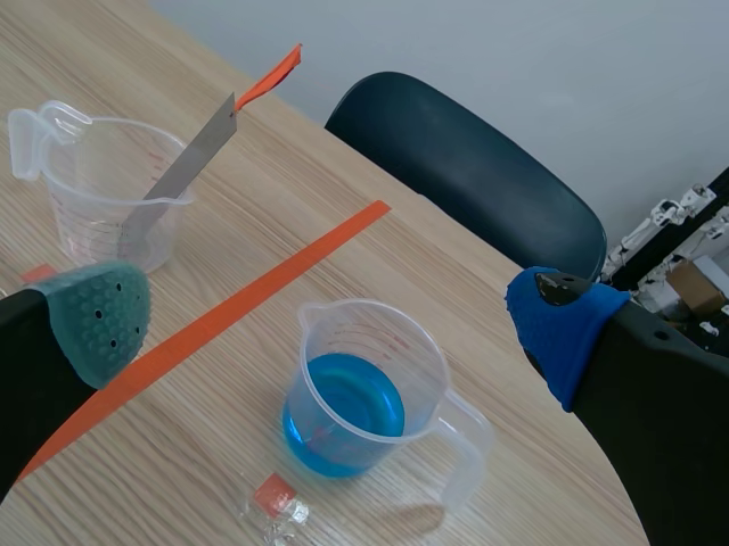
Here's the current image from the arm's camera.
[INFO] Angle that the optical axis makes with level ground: 42°
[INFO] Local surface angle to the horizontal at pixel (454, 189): 66°
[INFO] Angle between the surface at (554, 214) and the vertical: 42°
